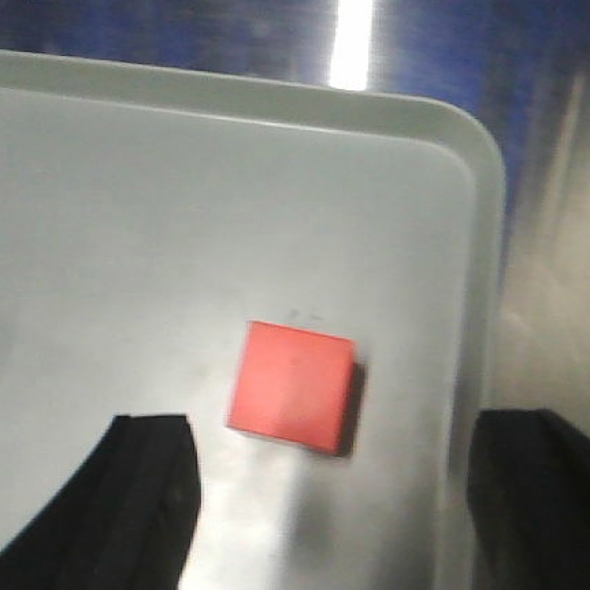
How wide is the red block, for grasping purposes in centimetres? Return JSON.
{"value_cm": 3.4}
If I'm looking through this camera, how far away is the red block in centimetres? Return JSON.
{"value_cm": 21.3}
